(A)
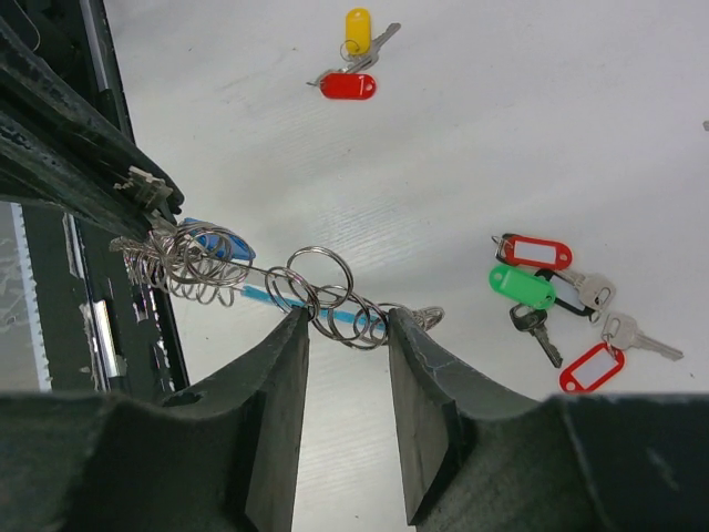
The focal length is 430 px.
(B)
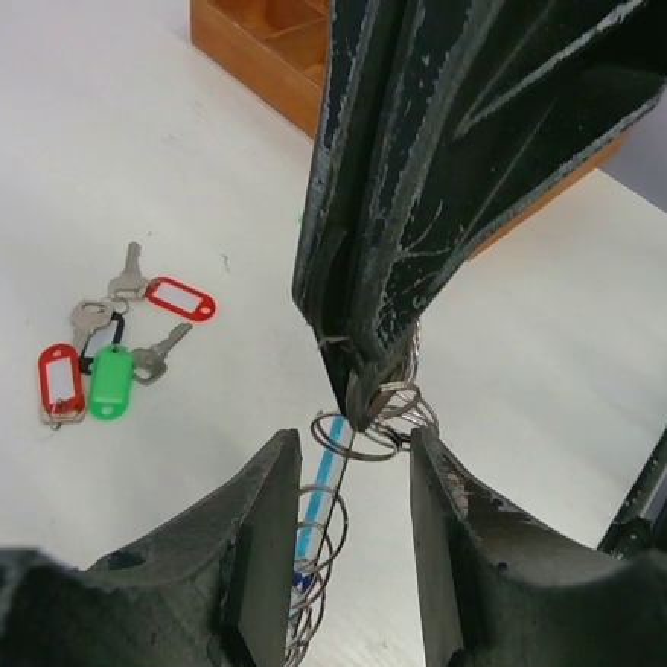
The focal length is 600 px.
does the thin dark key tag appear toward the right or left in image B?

left

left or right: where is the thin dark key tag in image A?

right

